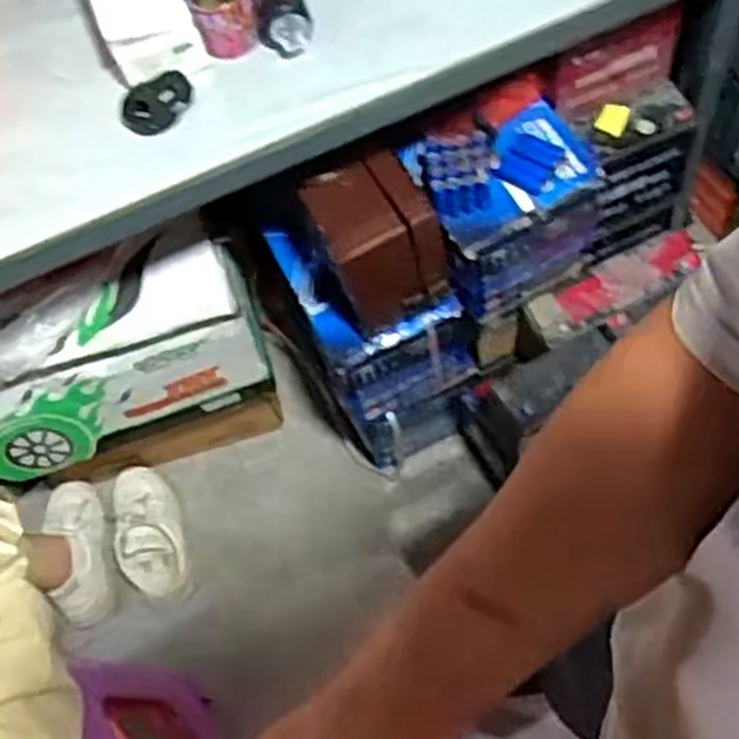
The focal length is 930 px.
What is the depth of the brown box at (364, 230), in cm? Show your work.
Edges: (340, 164), (414, 312)
Physical span ~ 21.0 cm
Apparent span = sqrt((414 - 340)**2 + (312 - 164)**2) = 165 px
Distance = focal length * physical span / apparent span = 930 * 21.0 / 165 = 118.4 cm
